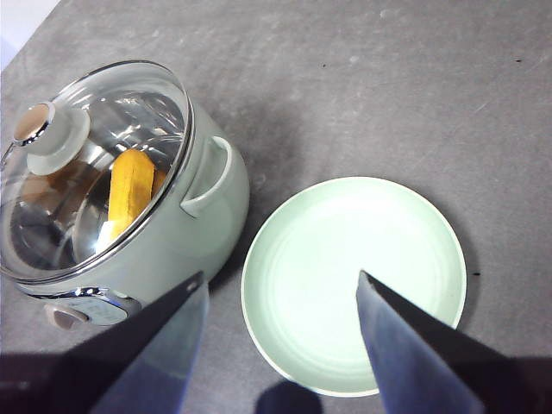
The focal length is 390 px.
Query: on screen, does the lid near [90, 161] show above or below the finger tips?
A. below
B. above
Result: B.
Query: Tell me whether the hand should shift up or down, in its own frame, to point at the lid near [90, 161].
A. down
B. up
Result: A.
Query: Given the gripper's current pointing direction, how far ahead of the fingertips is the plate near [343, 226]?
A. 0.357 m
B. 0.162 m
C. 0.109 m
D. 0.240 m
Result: D.
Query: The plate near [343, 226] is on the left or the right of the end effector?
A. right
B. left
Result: A.
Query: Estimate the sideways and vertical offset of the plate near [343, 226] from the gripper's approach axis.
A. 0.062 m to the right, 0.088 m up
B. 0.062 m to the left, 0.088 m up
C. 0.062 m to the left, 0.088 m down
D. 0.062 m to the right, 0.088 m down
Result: D.
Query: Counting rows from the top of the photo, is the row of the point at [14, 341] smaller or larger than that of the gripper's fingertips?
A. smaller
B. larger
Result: B.
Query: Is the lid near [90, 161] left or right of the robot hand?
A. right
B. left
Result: B.
